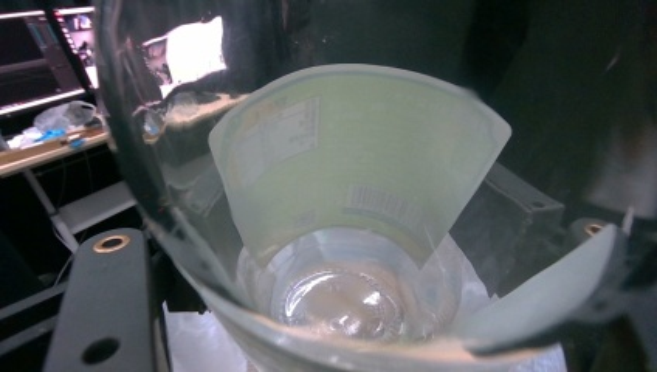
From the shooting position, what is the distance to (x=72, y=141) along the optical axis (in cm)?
113.5

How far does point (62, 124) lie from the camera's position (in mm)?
1228

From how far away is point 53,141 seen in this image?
3.680 feet

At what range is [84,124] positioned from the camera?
50.36 inches

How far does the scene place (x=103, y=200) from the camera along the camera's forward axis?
154.6 centimetres

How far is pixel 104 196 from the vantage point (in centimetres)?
157.3
